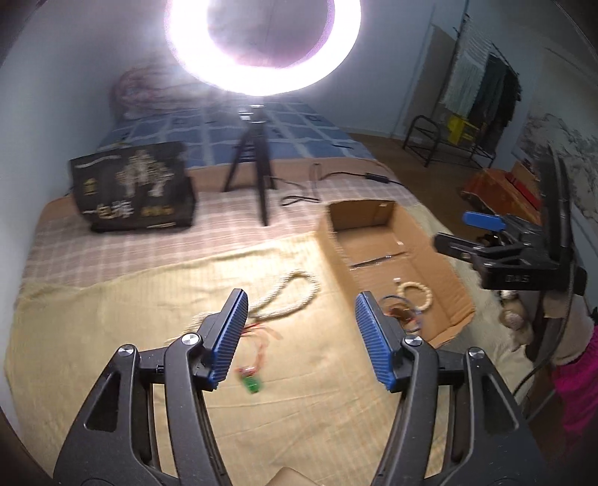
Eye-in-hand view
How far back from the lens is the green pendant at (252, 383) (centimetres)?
22.0

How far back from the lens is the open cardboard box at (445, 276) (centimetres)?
32.3

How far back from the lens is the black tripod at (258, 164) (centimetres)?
36.5

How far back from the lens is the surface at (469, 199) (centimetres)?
141.1

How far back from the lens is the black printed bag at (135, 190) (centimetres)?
29.4

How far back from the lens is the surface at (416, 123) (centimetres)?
178.6

